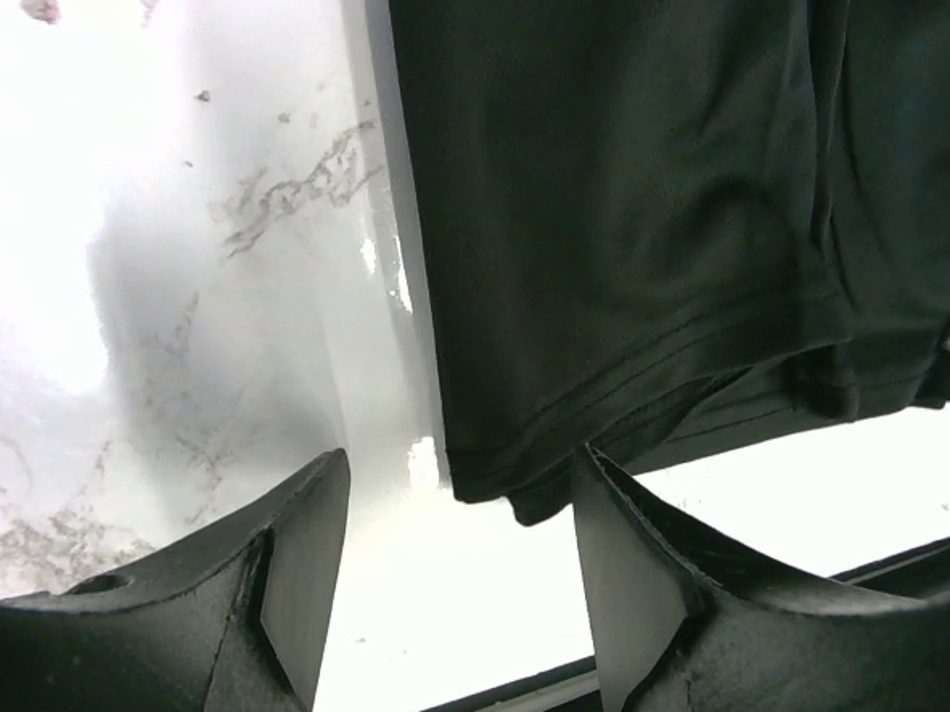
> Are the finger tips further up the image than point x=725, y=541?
yes
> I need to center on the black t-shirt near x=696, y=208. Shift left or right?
right
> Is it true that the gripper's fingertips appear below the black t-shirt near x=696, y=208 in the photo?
yes
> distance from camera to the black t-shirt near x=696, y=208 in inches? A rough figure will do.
6 inches
